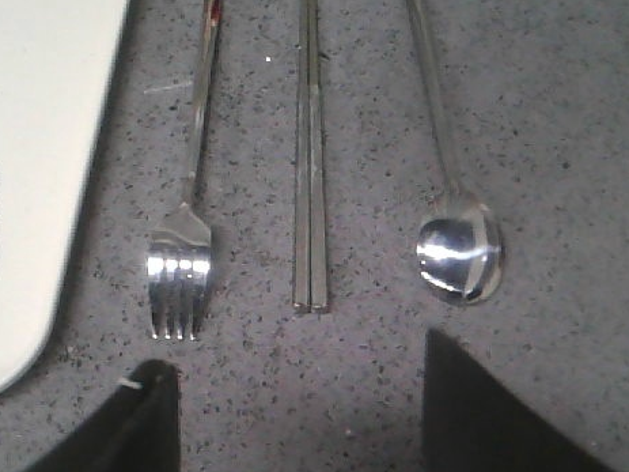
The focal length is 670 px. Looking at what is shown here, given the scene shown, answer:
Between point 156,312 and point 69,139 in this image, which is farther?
point 69,139

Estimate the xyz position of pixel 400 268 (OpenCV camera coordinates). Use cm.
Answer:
(3.6, 1.4, 28.0)

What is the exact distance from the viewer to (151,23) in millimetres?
331

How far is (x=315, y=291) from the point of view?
0.269 m

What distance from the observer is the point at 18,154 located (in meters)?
0.289

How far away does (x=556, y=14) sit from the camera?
35.5cm

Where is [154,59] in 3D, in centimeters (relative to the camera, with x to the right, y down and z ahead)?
(-7.8, -8.6, 32.0)

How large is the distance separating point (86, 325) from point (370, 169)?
13.8 cm

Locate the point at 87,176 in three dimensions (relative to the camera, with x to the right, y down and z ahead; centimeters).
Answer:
(-9.5, -2.5, 27.7)

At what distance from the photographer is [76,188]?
0.884 ft

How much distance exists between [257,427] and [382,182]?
0.390 feet

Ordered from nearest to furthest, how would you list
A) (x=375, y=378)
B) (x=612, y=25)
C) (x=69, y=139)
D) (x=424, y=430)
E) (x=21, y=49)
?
1. (x=424, y=430)
2. (x=375, y=378)
3. (x=69, y=139)
4. (x=21, y=49)
5. (x=612, y=25)

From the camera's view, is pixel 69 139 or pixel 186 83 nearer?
pixel 69 139

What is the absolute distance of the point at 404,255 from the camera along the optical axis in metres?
0.283

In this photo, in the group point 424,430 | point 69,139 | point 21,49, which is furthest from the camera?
point 21,49

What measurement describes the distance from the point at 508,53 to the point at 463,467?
28.4cm

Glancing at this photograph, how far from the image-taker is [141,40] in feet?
1.067

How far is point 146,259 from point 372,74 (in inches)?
5.62

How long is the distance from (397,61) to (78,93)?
154 mm

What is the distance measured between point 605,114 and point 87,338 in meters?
0.256

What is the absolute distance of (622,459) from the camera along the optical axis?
0.829 feet

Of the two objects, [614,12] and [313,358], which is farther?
[614,12]

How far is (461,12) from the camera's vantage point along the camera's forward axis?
35.1 cm
